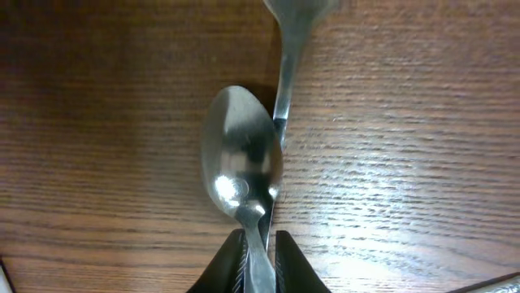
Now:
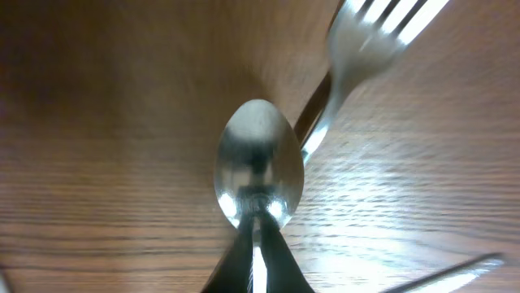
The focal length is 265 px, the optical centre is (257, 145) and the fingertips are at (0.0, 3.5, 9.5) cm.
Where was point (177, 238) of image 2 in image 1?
[189, 234]
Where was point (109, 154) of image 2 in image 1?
[119, 138]
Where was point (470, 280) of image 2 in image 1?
out of view
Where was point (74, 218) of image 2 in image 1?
[80, 206]
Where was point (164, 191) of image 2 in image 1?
[177, 181]
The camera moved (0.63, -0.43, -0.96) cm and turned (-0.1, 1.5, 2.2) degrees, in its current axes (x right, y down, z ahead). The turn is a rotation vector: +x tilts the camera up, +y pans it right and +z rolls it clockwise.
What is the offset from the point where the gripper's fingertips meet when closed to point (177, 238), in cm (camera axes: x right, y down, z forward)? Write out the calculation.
In image 1: (189, 234)
Lens distortion: small
Without the rotation = (189, 234) rotated by (0.1, -1.5, -2.2) degrees = (185, 237)
Parallax in x = 185 - 177 = 8 px, too small to triangulate
Estimated depth ≈ 11.7 cm
Right of the camera = (x - centre x) * depth / focal length = (177 - 257) * 11.7 / 265 = -3.5 cm
Down from the camera = (y - centre y) * depth / focal length = (238 - 145) * 11.7 / 265 = 4.1 cm
Offset = (right, down, depth) - fingertips = (-3.5, 4.1, 11.7) - (0.0, 3.5, 9.5) = (-3.5, 0.6, 2.2) cm
If I closed now, would that point be between the fingertips? no
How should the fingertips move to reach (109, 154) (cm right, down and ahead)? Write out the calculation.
In image 1: (119, 138)
Lens distortion: small
Without the rotation = (119, 138) rotated by (0.1, -1.5, -2.2) degrees = (110, 143)
Parallax in y = 143 - 154 = -11 px
Pixels from centre = 143 - 145 = -2 px
Depth = (focal length * move down - pixels from centre * move ahead) / parallax = (265 * (-0.43) - (-2) * (-0.96)) / (-11) = (-113.95 - 1.92) / (-11) = -115.87 / (-11) = 10.5 cm
Right of the camera = (x - centre x) * depth / focal length = (109 - 257) * 10.5 / 265 = -5.9 cm
Down from the camera = (y - centre y) * depth / focal length = (154 - 145) * 10.5 / 265 = 0.4 cm
Offset = (right, down, depth) - fingertips = (-5.9, 0.4, 10.5) - (0.0, 3.5, 9.5) = (-5.9, -3.1, 1.0) cm
If I closed now, would that point be between the fingertips? no
